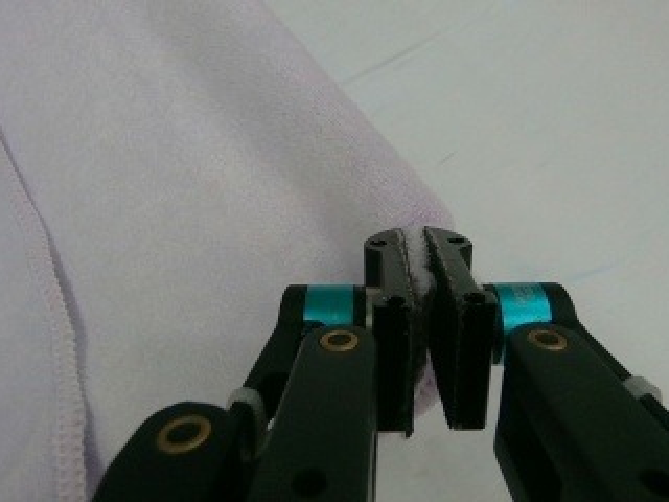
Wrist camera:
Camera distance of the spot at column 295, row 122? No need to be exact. 18 cm
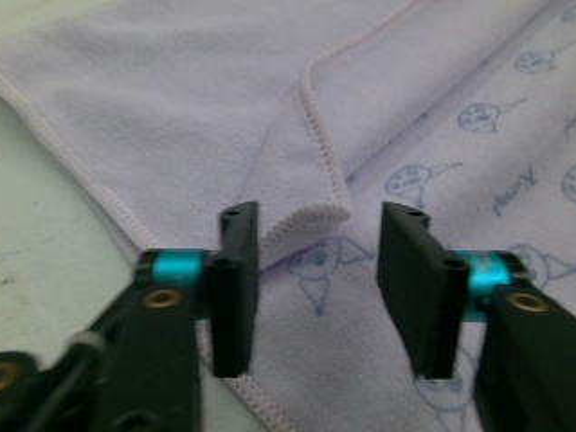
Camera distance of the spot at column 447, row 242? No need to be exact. 15 cm
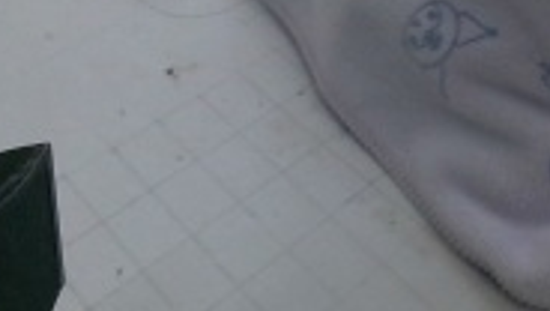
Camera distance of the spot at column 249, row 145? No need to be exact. 23 cm
